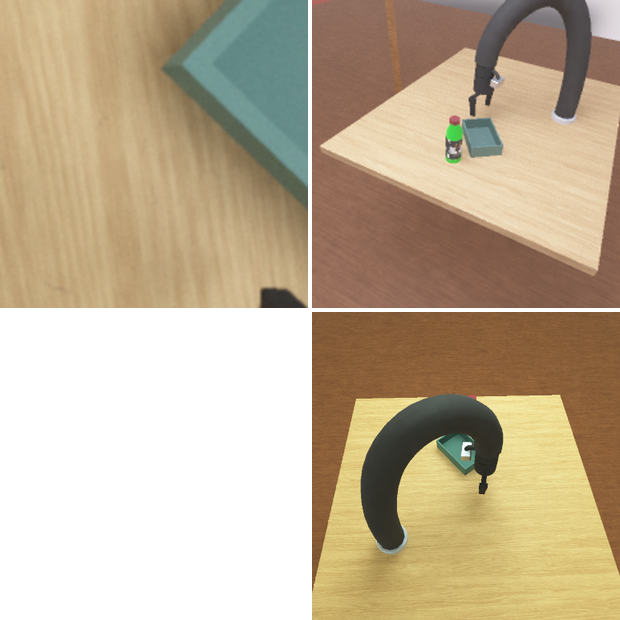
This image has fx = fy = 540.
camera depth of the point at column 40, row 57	6 inches
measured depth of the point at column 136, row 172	6 inches
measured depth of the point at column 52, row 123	6 inches
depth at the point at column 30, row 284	6 inches
